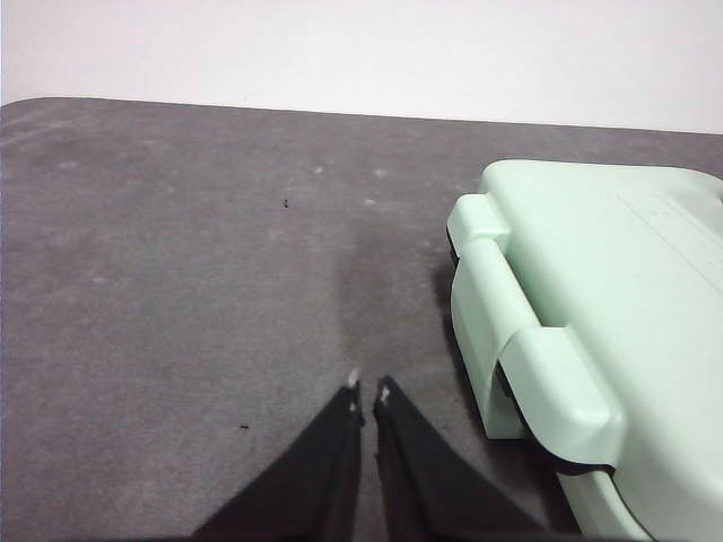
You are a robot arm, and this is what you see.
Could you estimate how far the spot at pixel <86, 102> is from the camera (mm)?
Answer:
Approximately 651 mm.
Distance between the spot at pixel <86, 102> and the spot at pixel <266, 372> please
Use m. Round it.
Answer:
Approximately 0.55 m.
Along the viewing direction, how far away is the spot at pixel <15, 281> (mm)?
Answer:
Approximately 332 mm.
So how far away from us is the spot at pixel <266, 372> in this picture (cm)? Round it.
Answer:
Approximately 28 cm.
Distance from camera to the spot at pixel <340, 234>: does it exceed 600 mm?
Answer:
Nope.
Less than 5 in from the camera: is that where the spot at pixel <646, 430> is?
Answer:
Nope.
